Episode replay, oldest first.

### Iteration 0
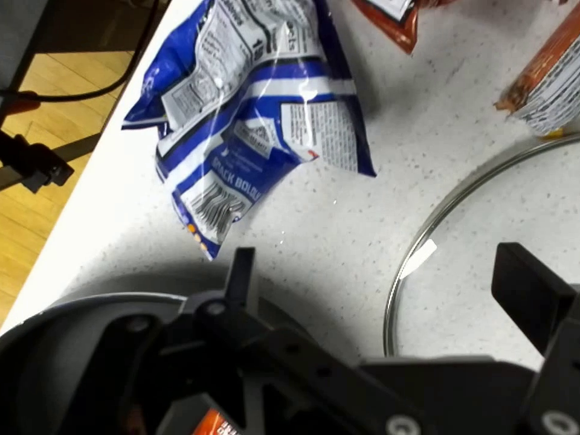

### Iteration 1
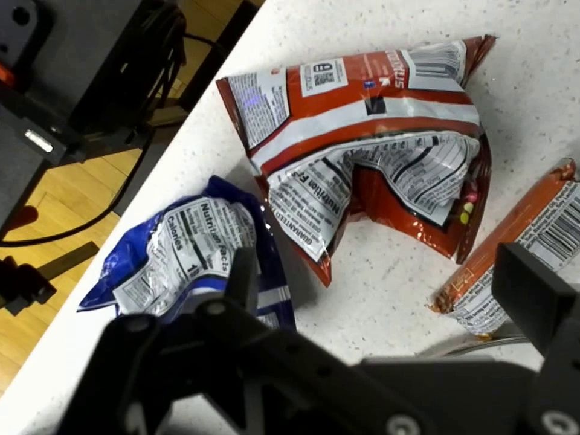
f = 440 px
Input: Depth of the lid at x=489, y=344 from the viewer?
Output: Roughly 29.2 centimetres.
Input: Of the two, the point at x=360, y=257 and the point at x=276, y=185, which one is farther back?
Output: The point at x=360, y=257.
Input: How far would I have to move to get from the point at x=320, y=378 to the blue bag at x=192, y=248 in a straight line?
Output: Roughly 17.6 centimetres.
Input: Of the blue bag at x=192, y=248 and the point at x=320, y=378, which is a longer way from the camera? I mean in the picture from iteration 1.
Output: The blue bag at x=192, y=248.
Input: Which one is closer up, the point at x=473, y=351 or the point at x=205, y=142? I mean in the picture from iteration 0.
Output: The point at x=205, y=142.
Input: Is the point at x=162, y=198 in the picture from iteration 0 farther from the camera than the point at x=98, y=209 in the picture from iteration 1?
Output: No.
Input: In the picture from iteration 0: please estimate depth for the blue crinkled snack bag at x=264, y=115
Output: Roughly 24.1 centimetres.
